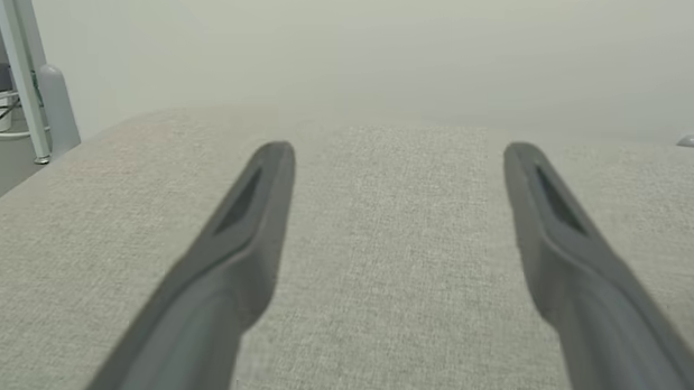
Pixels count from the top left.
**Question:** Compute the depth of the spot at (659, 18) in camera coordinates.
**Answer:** 61.1 cm.

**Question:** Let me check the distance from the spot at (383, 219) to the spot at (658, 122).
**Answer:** 53.2 cm.

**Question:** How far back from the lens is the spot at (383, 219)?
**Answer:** 34.0 cm.

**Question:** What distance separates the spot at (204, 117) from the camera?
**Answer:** 50.4 cm.

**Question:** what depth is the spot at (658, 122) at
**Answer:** 68.4 cm.

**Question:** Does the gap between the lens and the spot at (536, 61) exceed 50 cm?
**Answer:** Yes.

